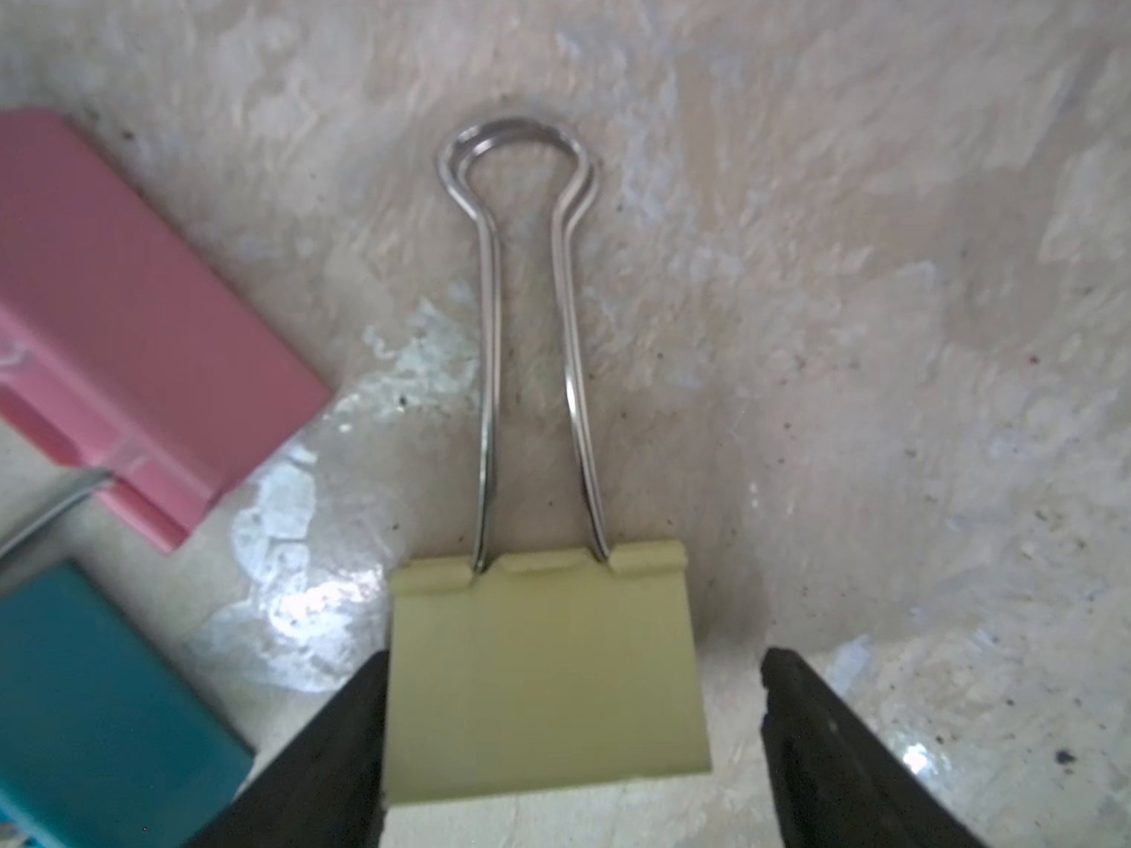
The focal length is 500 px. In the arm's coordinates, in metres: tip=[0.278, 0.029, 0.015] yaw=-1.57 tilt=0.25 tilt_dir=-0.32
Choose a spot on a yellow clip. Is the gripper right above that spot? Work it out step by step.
Yellow clip: pixel (544, 698)
Going straight down, the gripper lands at: (589, 684)
Gap right in the picture ≈ -0.009 m
Gap up in the picture ≈ 0.009 m (measured in the arm's xy plane; from this camera angle, the point appears below the landing spot)
Picture right, in the arm's axes = (cos(yaw), sin(yaw)) = (cos(-1.57), sin(-1.57)) = (0.001, -1.000)
Picture up, in the arm's axes = (-sin(yaw), cos(yaw)) = (1.000, 0.001)
Move = gap right × picture right + gap up × picture up = -0.009 × (0.001, -1.000) + 0.009 × (1.000, 0.001) = (0.009, 0.009) m
New position = tip + move = (0.278, 0.029) + (0.009, 0.009) = (0.287, 0.038) m
Distance to move = √(0.009² + 0.009²) = 0.013 m
Lined up (within 0.02 m)? 0.013 < 0.02, so yes
